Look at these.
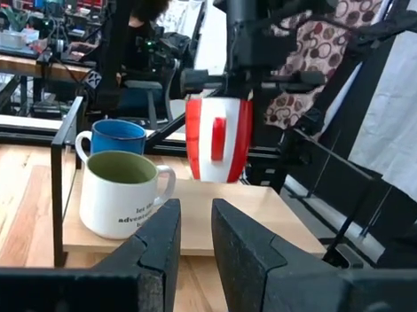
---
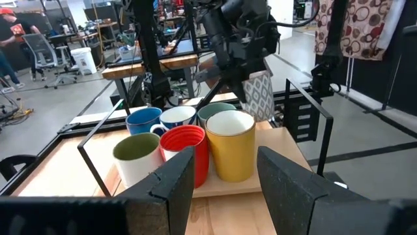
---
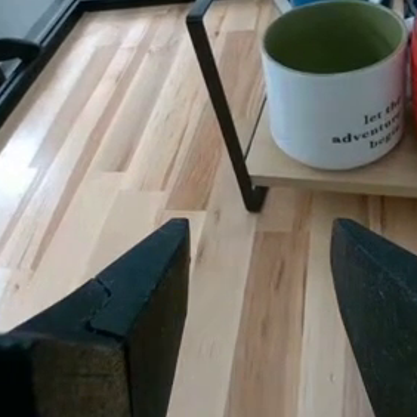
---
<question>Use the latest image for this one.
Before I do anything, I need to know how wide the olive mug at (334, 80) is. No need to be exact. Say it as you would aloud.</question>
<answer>ninety-one millimetres</answer>
